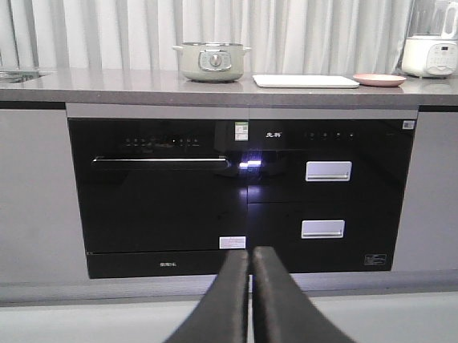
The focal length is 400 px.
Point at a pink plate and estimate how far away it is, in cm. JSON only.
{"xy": [367, 79], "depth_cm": 148.8}
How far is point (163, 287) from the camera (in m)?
1.554
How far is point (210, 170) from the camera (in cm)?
137.8
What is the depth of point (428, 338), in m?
1.411
